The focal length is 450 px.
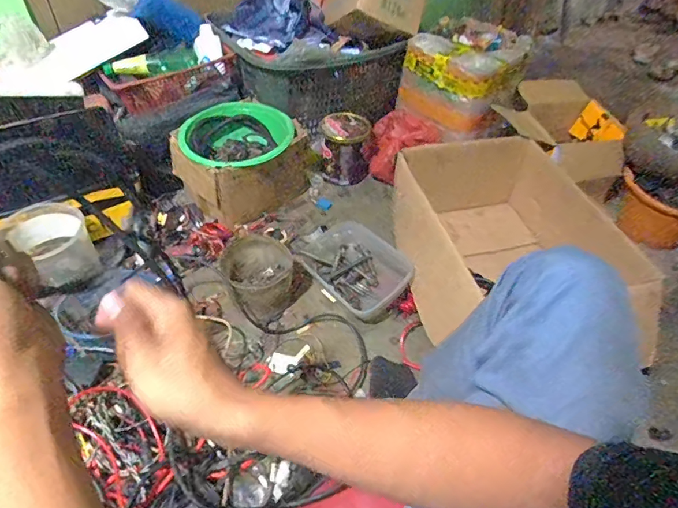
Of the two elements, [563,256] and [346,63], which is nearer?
[563,256]

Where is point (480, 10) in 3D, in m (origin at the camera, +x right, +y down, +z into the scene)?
(0.411, -0.706, 1.301)

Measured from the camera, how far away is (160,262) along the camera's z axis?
1.047 metres

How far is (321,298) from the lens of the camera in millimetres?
1004

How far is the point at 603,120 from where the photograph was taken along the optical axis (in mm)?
1220

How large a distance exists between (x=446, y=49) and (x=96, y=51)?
2.751 ft

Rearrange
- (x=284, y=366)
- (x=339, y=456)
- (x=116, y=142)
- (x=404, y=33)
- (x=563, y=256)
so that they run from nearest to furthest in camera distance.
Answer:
(x=339, y=456), (x=563, y=256), (x=284, y=366), (x=116, y=142), (x=404, y=33)

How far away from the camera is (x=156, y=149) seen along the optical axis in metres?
1.150

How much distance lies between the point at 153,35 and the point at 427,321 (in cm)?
89.6

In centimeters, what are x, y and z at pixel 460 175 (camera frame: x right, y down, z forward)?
(32.8, -21.2, 120.9)

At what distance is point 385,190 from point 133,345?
101.0 centimetres

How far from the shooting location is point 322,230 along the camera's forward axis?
1122 mm

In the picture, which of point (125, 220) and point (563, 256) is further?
point (125, 220)

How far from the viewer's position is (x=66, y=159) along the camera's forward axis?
933 mm

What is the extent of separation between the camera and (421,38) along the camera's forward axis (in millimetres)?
1161

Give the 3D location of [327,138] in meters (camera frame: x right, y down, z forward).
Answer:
(-0.032, -0.316, 1.226)

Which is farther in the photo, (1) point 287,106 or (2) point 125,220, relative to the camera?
(1) point 287,106

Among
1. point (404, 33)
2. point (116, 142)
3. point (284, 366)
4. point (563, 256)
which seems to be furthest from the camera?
point (404, 33)

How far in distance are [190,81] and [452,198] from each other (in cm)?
76.4

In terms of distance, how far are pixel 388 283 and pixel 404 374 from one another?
24.6cm

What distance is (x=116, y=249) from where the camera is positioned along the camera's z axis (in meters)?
1.015

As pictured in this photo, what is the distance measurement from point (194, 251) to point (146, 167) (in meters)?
0.231

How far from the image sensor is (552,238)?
3.766 feet
